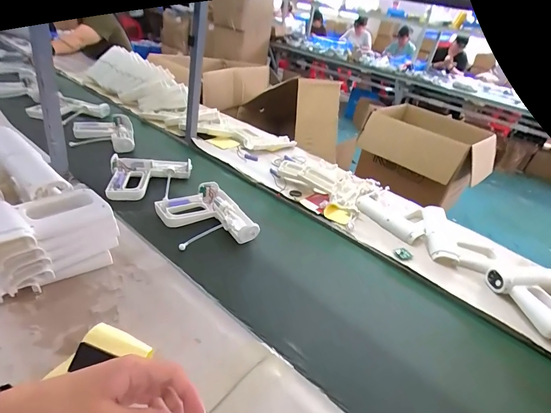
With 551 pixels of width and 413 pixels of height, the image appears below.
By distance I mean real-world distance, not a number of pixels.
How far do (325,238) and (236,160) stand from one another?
1.494 ft

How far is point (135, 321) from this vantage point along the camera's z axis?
1.811 ft

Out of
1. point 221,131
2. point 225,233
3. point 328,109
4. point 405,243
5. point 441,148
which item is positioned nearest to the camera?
point 225,233

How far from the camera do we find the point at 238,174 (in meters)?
1.07

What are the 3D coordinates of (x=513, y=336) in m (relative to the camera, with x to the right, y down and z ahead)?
(0.498, 0.272, 0.687)

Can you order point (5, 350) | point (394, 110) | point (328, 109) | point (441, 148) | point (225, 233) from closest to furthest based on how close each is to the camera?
point (5, 350) → point (225, 233) → point (441, 148) → point (328, 109) → point (394, 110)

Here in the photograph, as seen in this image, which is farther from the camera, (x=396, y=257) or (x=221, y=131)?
(x=221, y=131)

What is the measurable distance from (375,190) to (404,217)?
0.13 metres

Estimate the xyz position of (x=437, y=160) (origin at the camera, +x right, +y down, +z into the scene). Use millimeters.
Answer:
(715, -202, 1449)

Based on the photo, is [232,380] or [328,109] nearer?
[232,380]

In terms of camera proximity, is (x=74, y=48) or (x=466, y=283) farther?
(x=74, y=48)

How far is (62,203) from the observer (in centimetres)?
57.3

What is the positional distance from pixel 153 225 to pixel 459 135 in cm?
159.2

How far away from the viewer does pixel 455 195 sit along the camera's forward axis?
1.57 m

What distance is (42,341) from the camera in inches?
19.56

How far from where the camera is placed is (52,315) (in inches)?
20.88

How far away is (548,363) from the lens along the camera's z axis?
64.6 centimetres

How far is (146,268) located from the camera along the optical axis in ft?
2.09

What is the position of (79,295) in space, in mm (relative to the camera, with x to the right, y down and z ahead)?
(-338, 155, 568)

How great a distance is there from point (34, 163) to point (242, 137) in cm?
76.2

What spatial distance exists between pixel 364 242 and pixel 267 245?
0.829 ft

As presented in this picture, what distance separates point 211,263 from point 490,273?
66.5 centimetres

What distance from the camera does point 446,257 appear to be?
2.720 feet
